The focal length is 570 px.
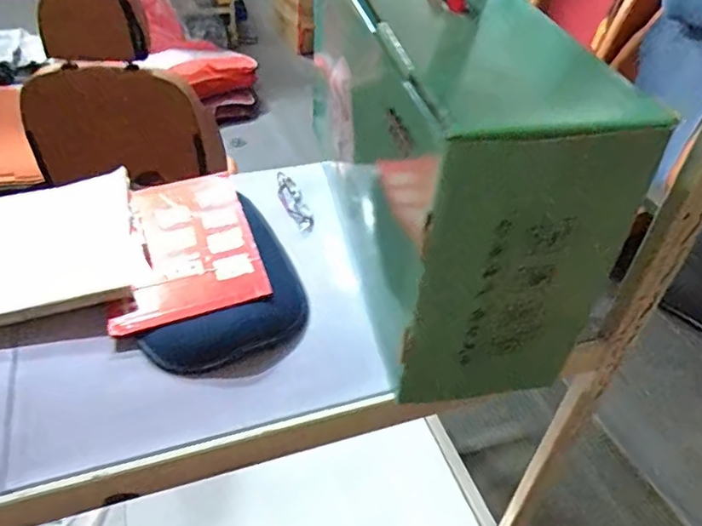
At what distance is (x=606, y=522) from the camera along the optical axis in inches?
54.16

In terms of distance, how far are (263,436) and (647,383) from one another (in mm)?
1379

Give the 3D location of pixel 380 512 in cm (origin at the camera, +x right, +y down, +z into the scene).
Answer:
(5.8, 49.8, 114.2)

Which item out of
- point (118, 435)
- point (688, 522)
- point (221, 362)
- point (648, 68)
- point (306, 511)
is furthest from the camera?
point (648, 68)

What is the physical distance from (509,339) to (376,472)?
0.694m

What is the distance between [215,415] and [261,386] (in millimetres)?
61

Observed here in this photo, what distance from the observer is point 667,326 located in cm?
166.6

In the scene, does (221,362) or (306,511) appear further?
(306,511)

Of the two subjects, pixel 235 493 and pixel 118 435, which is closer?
pixel 118 435

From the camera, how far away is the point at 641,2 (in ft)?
6.895

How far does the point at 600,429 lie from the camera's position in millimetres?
1477

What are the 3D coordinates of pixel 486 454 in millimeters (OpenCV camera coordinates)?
(354, 504, 1520)

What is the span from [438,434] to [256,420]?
636 mm

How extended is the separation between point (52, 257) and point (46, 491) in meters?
0.443

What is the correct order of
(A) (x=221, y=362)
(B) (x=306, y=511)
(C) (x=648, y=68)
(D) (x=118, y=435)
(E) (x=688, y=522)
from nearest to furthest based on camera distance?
(D) (x=118, y=435)
(A) (x=221, y=362)
(B) (x=306, y=511)
(E) (x=688, y=522)
(C) (x=648, y=68)

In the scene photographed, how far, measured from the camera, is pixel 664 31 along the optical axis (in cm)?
198.1

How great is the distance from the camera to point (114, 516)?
3.677 ft

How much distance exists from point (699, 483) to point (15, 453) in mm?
1570

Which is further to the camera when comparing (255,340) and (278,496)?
(278,496)

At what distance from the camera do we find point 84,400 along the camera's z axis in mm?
625

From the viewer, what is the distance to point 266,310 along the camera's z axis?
71.3cm

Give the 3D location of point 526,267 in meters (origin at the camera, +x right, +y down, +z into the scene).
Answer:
(0.154, 0.004, 0.507)

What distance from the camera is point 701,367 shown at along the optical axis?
5.242 ft
